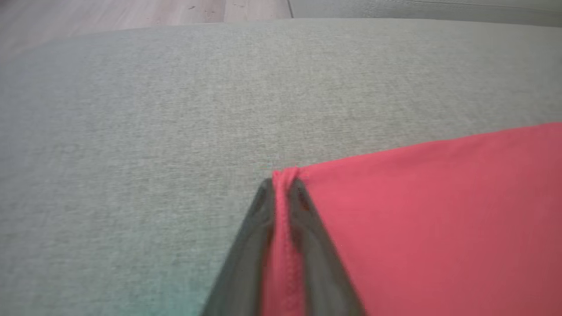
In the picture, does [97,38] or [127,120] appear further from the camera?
[97,38]

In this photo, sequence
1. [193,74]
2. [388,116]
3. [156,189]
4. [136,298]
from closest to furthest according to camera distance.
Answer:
1. [136,298]
2. [156,189]
3. [388,116]
4. [193,74]

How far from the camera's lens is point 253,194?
99 mm

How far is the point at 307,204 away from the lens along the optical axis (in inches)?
3.45

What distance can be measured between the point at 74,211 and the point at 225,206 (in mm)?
71

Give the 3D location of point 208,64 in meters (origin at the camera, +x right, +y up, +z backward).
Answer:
(-0.052, 0.074, -0.151)

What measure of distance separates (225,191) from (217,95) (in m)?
0.067

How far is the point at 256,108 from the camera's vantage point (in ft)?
0.416

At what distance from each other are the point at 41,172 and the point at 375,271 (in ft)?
0.555

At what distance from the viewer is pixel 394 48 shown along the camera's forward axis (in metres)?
0.164

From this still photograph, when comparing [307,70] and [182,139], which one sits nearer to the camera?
[182,139]

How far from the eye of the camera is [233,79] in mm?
142

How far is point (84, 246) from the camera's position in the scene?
0.088 meters

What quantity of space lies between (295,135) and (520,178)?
0.378ft

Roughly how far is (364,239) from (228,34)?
0.610 feet

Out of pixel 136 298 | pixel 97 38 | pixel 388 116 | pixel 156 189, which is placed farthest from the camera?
pixel 97 38

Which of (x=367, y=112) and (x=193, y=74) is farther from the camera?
(x=193, y=74)

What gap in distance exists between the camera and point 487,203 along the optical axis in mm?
95

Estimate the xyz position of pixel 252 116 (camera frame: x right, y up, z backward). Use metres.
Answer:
(-0.017, 0.029, -0.123)

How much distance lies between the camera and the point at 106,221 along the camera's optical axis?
0.093m

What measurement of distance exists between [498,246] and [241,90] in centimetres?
15.1

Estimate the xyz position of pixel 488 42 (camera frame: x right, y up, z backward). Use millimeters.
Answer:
(184, 112, -179)

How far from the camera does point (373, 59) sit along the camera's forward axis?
15.5 centimetres
